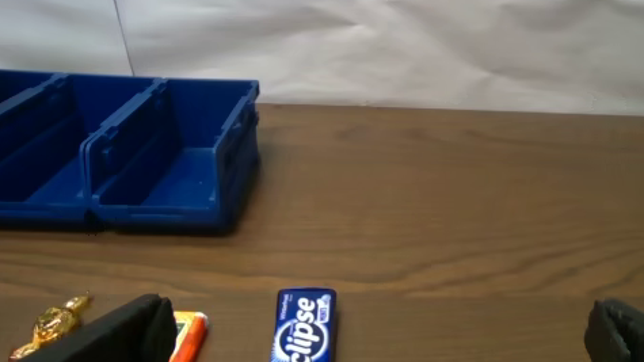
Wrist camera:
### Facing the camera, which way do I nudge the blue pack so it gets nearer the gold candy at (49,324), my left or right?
Right

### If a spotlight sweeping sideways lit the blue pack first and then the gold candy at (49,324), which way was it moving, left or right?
Left

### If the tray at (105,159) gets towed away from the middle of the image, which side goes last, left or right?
Right

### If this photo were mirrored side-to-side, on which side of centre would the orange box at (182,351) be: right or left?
Right

